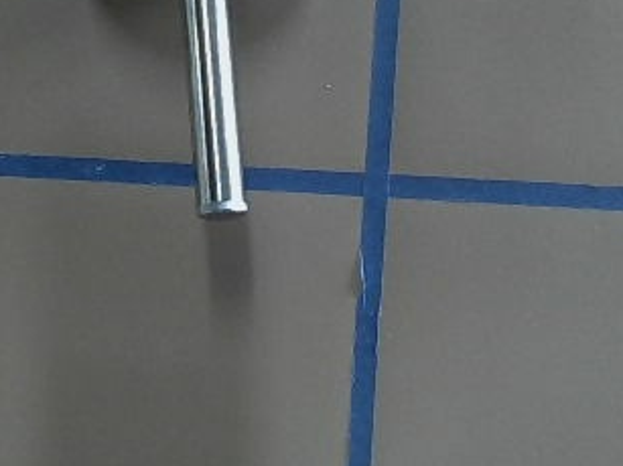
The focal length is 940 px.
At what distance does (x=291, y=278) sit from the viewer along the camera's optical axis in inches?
15.57

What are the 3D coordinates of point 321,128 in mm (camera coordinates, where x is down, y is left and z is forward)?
(-44, -4, 396)

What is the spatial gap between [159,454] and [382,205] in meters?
0.141

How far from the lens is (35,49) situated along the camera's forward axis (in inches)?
15.78

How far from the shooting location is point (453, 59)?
0.395 m

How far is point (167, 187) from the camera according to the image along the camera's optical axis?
39.8 centimetres

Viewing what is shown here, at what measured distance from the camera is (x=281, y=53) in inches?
15.65

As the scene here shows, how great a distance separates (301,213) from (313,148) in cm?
2.8

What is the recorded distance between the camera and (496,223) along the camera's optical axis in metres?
0.393

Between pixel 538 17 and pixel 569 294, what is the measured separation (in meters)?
0.116

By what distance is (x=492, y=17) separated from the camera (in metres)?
0.395

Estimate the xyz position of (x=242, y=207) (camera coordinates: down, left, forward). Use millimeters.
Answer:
(-9, 25, 341)

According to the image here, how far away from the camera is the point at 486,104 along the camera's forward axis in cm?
39.5

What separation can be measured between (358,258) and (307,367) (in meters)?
0.051

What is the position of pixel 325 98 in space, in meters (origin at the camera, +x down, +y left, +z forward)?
(-0.057, -0.006, 0.397)

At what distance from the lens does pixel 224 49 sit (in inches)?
13.82

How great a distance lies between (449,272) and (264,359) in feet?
0.279

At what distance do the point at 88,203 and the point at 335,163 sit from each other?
108mm
